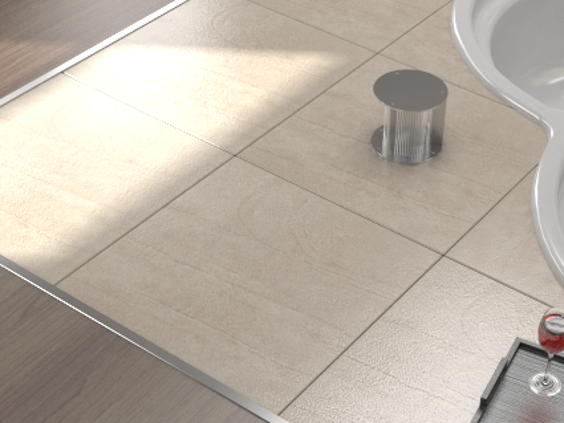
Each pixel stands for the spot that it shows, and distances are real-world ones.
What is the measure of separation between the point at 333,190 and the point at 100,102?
1.87ft

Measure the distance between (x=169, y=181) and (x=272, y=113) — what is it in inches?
12.0

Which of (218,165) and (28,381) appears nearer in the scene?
(28,381)

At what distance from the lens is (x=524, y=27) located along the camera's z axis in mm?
3103

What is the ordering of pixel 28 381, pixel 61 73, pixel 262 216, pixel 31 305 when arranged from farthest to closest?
pixel 61 73
pixel 262 216
pixel 31 305
pixel 28 381

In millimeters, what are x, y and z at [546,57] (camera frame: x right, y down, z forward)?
(730, -427, 3227)

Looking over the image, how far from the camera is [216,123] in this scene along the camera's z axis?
249cm

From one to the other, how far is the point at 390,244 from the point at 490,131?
43cm

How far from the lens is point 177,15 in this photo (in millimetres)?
2833

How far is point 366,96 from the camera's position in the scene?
2565 millimetres

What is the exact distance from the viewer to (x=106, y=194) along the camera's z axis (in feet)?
7.56

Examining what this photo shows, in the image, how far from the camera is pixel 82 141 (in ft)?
8.01

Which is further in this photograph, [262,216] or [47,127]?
[47,127]

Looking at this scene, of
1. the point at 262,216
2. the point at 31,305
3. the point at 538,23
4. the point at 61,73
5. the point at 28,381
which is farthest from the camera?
the point at 538,23

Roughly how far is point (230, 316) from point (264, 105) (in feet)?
2.12

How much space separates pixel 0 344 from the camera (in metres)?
2.00

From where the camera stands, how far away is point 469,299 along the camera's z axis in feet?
6.76

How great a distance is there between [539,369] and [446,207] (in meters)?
0.45

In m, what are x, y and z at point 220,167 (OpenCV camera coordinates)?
(-0.12, -0.09, 2.37)

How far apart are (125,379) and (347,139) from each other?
0.77 meters

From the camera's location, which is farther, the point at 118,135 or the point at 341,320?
the point at 118,135

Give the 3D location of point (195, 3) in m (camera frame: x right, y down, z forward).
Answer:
(-0.20, -0.50, 2.88)

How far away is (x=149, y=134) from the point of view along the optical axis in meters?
2.46
